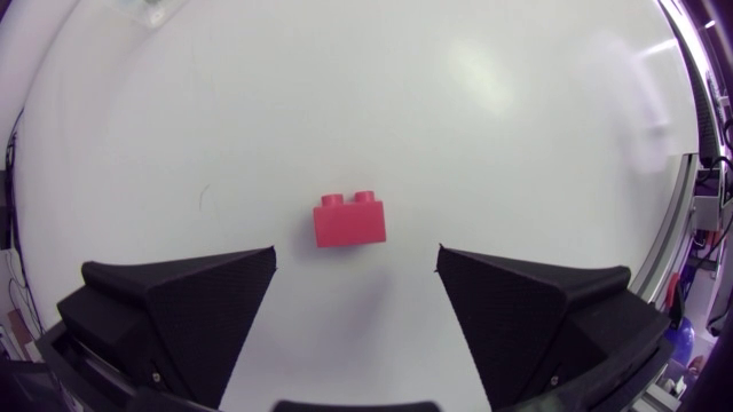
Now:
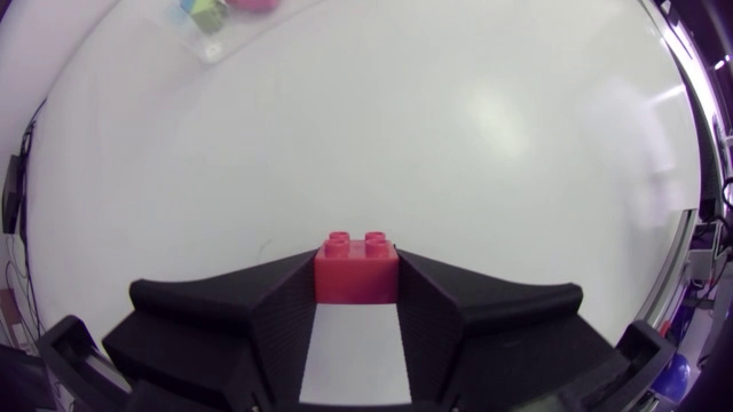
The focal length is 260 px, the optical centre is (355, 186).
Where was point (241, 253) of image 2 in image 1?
[184, 204]
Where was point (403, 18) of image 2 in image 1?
out of view
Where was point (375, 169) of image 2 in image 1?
[309, 94]
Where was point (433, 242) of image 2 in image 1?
[381, 168]
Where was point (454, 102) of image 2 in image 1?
[396, 19]
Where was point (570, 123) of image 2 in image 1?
[541, 40]
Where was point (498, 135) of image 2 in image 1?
[452, 49]
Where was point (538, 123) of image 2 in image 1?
[501, 37]
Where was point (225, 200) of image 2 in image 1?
[168, 152]
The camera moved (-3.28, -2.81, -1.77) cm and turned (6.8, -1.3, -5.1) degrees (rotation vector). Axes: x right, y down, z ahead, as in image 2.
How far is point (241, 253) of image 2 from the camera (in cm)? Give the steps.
Same point in image 1: (184, 204)
Lens distortion: too large to triangulate
Depth by eye ≈ 16.6 cm
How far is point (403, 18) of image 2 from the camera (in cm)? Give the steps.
Same point in image 1: out of view, so can't triangulate
Depth by eye ≈ 18.7 cm
